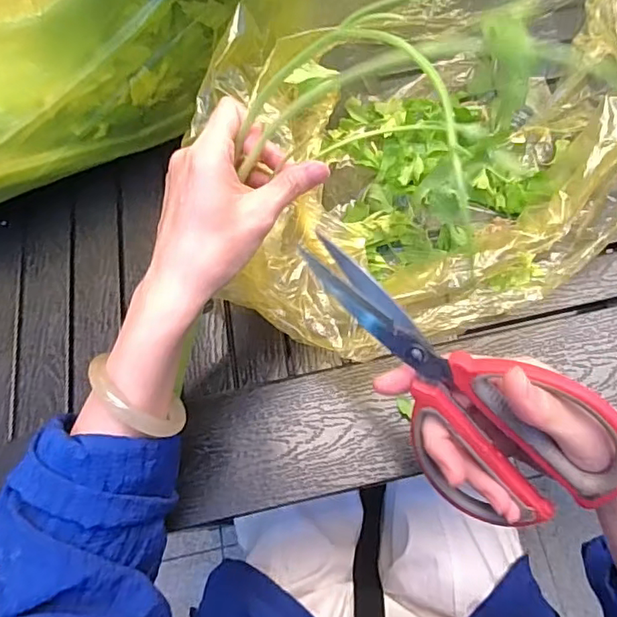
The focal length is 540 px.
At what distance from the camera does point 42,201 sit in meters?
0.497

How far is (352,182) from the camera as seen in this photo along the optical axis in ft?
1.486

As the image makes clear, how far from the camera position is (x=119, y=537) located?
34.5 cm

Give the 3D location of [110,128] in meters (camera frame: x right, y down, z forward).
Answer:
(-0.167, -0.155, 0.456)

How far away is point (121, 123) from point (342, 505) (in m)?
0.440

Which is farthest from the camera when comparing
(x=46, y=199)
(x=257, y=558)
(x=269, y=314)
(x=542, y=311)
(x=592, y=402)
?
(x=257, y=558)

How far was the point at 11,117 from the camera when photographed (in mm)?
415

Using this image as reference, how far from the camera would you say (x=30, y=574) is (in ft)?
1.057

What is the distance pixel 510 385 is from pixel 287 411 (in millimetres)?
223

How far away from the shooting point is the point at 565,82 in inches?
17.17

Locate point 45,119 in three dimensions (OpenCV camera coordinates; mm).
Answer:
(-202, -148, 420)

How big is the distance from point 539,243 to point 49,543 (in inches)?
14.50

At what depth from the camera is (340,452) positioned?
1.344ft

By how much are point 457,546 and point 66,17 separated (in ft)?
1.986

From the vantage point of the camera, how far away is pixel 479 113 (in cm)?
46.7

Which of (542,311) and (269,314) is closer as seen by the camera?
(269,314)

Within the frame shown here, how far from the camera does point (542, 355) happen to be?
409 millimetres

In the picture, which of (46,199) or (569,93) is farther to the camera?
(46,199)

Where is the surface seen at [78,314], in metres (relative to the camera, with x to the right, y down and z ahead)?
(-0.190, 0.002, 0.466)

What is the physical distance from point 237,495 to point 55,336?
0.200 meters

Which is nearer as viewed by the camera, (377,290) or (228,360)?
(377,290)

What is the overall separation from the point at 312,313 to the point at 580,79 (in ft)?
1.022

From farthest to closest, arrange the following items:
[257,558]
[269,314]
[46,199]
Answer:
[257,558]
[46,199]
[269,314]
